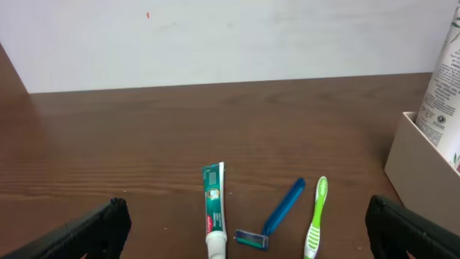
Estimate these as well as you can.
<question>I need the distance between the fingertips and the toothbrush @ (312, 242).
A. 12 cm
B. 19 cm</question>
<answer>B</answer>
<question>sideways offset the Pantene tube @ (452, 109) vs gripper
A. left: 19 cm
B. right: 19 cm</question>
<answer>B</answer>
<question>Is the Pantene tube @ (452, 109) still farther away than 9 cm along the line the tool tip is pointing?
A. No
B. Yes</question>
<answer>B</answer>
